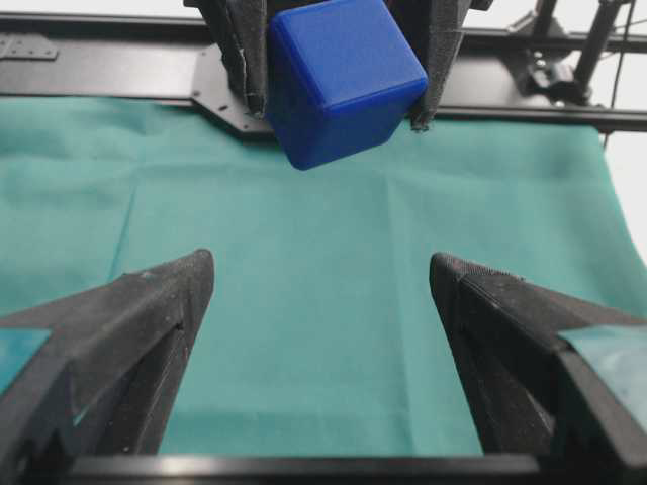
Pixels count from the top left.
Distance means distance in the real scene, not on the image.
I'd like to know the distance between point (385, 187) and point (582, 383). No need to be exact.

53 cm

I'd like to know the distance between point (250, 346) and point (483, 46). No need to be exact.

51 cm

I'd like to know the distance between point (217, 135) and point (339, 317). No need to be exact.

24 cm

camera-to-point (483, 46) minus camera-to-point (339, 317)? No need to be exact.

28 cm

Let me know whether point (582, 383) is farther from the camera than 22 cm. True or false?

false

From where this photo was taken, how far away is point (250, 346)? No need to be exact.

49 cm

